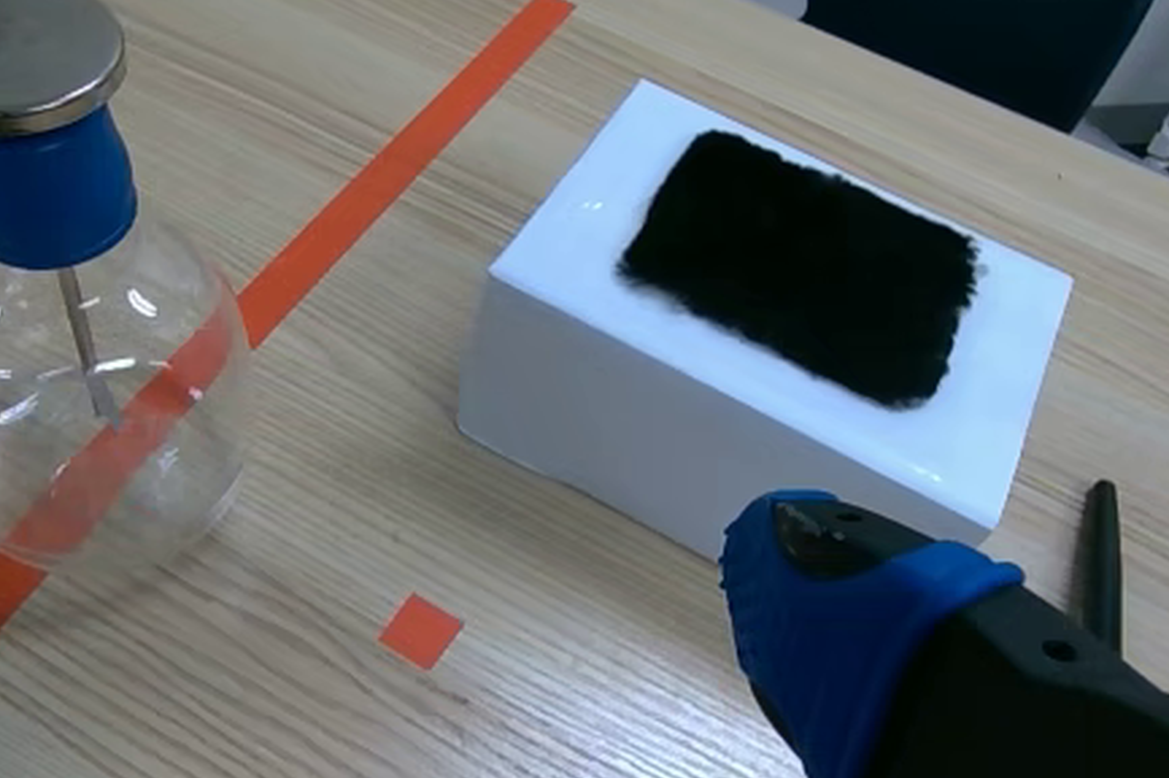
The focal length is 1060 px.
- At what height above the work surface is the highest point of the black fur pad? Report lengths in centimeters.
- 8.3 cm
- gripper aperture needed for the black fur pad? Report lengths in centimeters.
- 9.7 cm
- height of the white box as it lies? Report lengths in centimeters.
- 8.2 cm
